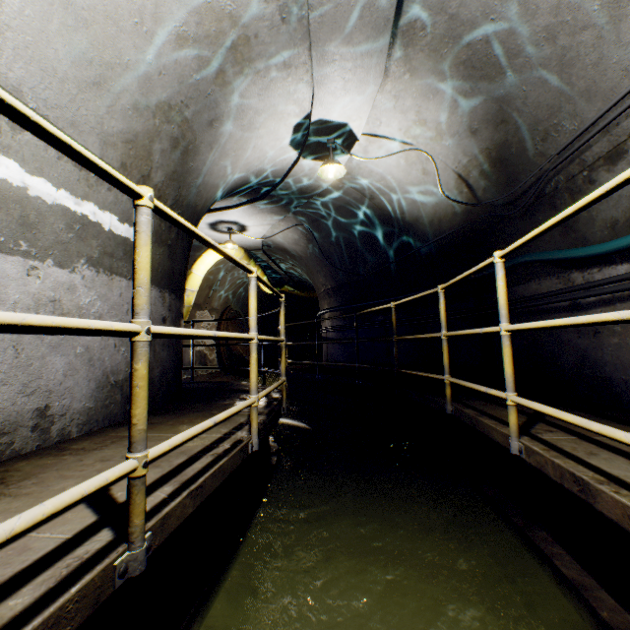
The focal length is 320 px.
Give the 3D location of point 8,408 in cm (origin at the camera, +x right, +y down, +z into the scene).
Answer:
(-192, 58, 197)

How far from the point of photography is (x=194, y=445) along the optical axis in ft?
6.95

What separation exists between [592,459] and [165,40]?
4223 mm

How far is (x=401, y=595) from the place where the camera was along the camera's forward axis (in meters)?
2.05

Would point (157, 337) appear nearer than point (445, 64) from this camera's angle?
Yes

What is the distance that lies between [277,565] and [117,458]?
4.72 feet

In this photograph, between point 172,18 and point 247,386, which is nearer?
point 172,18

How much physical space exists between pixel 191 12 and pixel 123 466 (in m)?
3.44

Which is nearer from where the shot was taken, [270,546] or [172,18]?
[270,546]

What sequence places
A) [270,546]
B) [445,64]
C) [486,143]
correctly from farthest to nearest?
[486,143] > [445,64] > [270,546]

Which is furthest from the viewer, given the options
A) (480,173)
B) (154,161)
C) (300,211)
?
(300,211)

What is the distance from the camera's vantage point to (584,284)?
3.07 m

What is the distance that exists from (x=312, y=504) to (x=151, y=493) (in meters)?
2.28

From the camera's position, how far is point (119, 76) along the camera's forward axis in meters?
2.53

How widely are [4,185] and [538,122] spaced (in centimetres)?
458

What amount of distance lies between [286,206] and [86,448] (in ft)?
19.6

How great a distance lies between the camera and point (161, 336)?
1.24m

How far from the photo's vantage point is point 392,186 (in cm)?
566

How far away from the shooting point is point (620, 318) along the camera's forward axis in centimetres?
117

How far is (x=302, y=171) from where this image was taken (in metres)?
5.64

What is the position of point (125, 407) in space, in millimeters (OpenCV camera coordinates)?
(-1805, 877, 3000)

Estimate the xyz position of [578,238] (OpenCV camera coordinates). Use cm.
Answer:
(270, -78, 323)

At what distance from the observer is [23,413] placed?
2.06 meters
